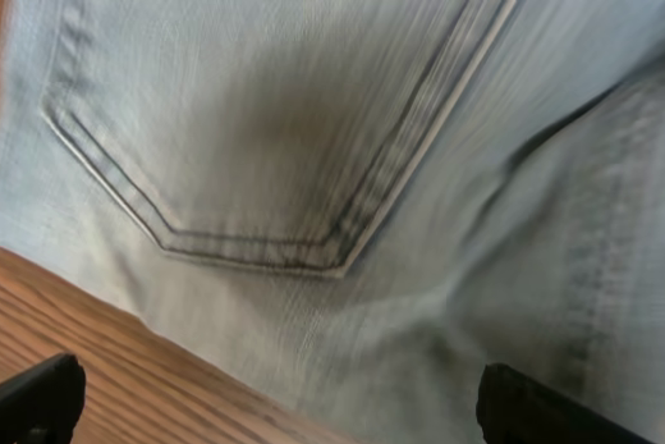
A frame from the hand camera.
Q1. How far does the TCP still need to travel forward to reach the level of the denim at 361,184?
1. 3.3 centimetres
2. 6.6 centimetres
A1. 2

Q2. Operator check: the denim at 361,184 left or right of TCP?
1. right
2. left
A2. 1

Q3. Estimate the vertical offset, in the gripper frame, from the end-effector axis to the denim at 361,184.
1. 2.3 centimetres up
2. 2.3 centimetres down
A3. 1

